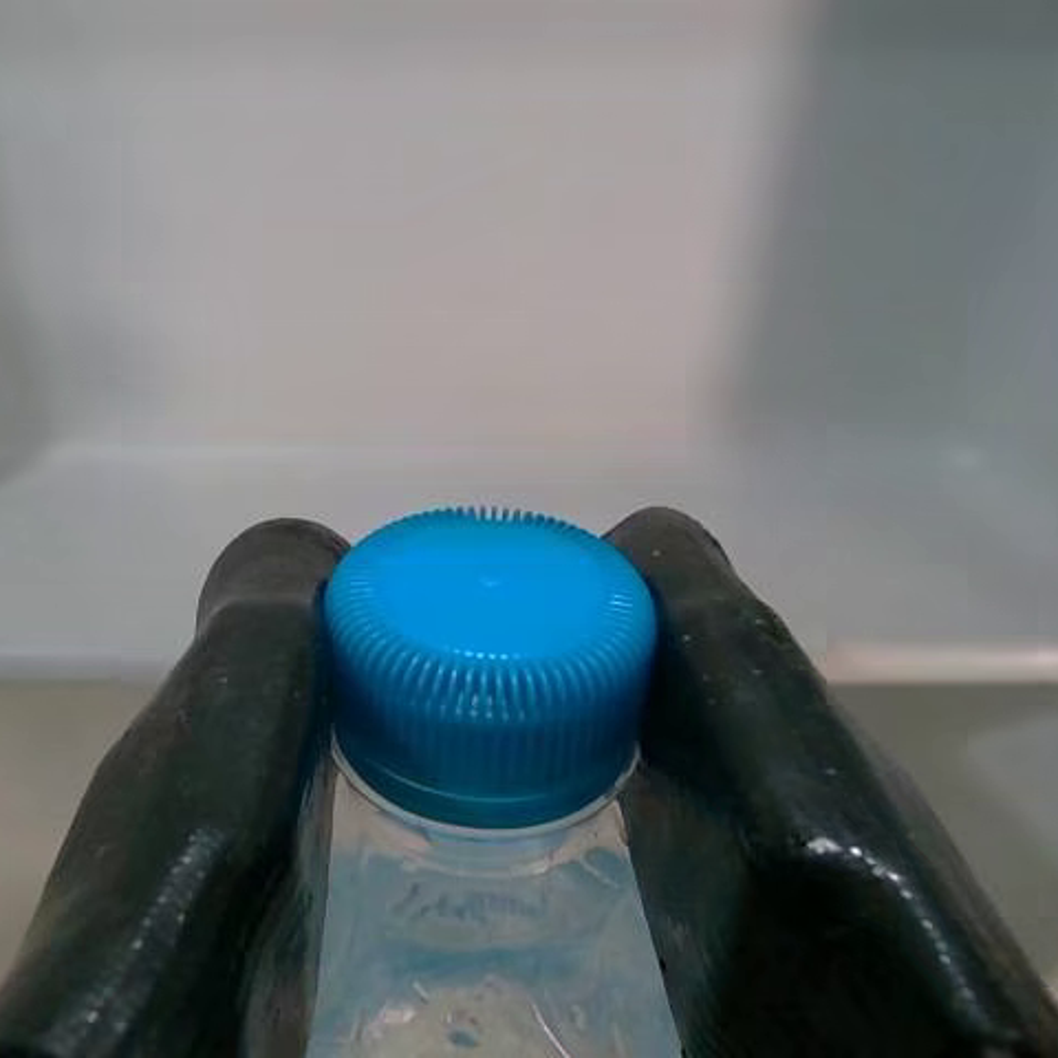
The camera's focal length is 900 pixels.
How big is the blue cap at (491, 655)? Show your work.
Physical span ≈ 2.9 cm
Edge pixels: (491, 510), (491, 825)
Span in pixels = 825 - 510 = 315 px
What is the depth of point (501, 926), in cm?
8.7
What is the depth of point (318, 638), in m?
0.074
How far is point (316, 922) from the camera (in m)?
0.072
